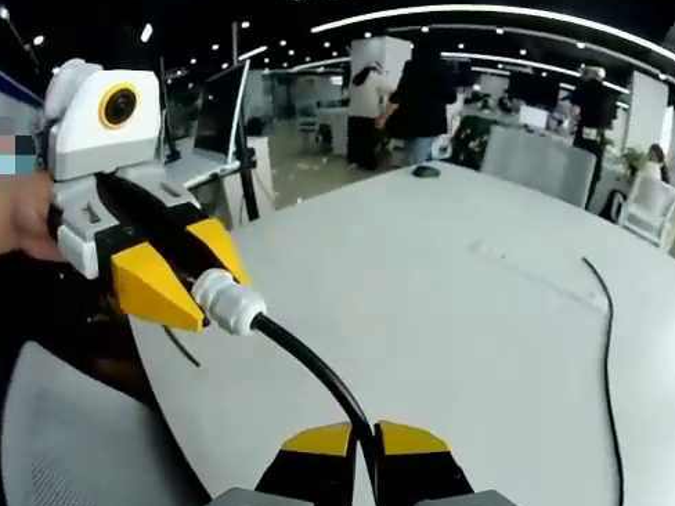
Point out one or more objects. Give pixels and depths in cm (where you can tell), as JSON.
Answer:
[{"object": "gland", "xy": [230, 303], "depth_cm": 10.4}, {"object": "cable", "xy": [314, 371]}]

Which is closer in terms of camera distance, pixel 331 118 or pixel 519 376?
pixel 519 376

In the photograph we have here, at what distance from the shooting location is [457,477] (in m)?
0.055

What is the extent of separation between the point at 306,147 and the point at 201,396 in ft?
15.411

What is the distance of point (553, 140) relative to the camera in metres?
0.827

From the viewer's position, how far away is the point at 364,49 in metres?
4.572

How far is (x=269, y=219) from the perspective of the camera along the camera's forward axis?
699mm

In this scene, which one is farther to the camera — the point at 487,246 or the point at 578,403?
the point at 487,246

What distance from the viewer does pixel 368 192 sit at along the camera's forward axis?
2.705ft

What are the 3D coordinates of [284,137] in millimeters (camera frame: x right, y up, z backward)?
(-941, 2030, -4798)

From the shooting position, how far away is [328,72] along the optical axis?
4.940 m

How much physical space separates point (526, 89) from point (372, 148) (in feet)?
6.766

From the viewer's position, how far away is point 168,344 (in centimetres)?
35.8

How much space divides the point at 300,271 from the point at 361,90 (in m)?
3.388

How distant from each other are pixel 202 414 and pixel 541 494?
36.9cm

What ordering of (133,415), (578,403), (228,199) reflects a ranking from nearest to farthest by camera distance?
(578,403) → (133,415) → (228,199)

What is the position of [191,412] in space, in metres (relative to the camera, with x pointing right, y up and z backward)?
(-0.171, -0.176, -0.268)

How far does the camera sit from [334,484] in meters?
0.057
